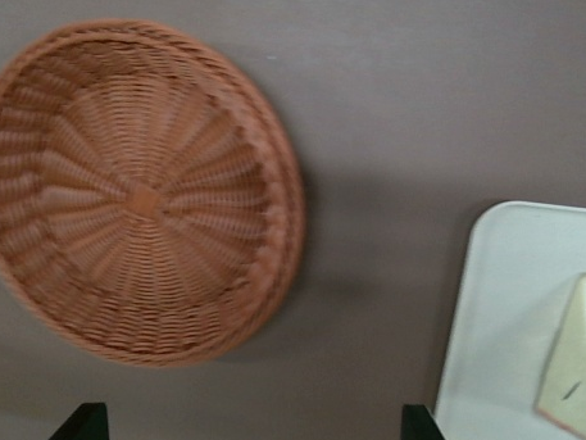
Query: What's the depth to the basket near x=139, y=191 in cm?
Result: Approximately 45.0 centimeters.
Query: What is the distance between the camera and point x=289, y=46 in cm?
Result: Approximately 41.6 centimeters.
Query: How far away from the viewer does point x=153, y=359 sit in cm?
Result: Approximately 44.5 centimeters.
